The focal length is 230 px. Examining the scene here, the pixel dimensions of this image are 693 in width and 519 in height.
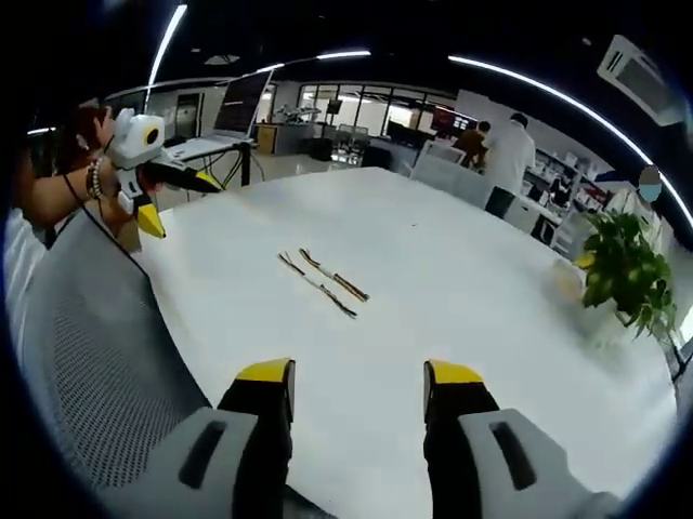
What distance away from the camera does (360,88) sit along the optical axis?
186.57 inches

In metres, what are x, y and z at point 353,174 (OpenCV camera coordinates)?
(-0.005, -0.401, 0.979)

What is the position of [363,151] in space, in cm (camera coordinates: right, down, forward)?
(19.5, -253.5, 476.8)

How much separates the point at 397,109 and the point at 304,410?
20.278ft

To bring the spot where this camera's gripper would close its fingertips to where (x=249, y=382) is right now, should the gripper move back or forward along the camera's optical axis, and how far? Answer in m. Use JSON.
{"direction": "back", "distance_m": 0.047}

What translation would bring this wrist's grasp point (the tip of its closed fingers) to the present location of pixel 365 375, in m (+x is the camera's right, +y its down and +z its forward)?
(0.001, 0.073, 0.111)

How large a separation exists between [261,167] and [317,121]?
231.4 cm

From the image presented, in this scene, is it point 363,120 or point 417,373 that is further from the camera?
point 363,120

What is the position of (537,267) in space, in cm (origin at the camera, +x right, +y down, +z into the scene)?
(61.0, 1.4, 58.5)

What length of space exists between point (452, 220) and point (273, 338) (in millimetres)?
688

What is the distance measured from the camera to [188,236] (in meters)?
0.387

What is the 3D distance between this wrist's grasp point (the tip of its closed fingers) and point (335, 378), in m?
0.130

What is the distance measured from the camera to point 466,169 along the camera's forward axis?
3.455 feet

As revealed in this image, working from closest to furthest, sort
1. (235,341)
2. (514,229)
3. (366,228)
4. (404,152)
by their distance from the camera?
(235,341) → (366,228) → (514,229) → (404,152)

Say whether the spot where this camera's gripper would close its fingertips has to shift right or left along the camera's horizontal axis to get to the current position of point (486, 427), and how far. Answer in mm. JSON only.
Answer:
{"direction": "right", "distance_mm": 29}

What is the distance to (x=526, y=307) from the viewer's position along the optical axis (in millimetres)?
394

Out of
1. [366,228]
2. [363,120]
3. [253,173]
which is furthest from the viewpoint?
[363,120]

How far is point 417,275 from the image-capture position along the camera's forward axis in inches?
16.52

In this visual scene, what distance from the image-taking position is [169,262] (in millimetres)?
315

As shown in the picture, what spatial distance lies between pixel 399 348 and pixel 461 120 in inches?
138.01

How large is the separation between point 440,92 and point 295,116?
357.9 centimetres

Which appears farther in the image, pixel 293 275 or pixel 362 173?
pixel 362 173

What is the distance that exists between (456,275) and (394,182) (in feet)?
2.272

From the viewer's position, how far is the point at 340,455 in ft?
0.520

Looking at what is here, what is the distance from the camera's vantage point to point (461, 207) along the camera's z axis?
915 mm

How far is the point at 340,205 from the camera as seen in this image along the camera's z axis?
63.2 centimetres

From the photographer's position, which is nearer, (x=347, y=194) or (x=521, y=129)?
(x=347, y=194)
